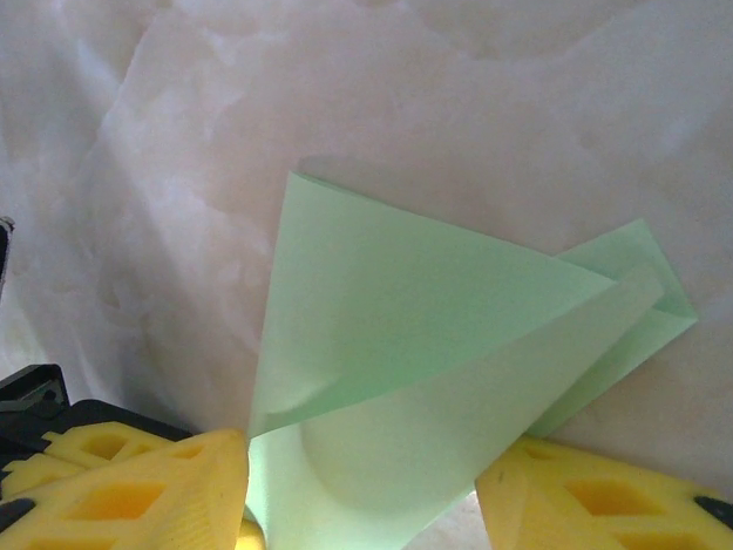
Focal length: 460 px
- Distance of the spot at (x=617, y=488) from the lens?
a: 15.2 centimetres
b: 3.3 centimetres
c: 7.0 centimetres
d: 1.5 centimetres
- c
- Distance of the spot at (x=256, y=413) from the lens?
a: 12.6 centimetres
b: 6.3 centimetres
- a
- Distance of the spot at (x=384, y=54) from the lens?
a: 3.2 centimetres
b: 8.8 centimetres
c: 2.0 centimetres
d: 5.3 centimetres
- b
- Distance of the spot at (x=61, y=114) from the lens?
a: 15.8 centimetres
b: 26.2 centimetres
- a
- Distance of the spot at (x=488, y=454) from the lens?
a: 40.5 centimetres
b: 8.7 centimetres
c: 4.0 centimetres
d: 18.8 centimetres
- b
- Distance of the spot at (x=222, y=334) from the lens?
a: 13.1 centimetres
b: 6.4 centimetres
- a
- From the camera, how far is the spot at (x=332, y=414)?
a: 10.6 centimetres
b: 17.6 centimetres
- a
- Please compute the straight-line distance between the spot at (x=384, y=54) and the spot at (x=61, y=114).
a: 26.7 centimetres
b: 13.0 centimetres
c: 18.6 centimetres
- b
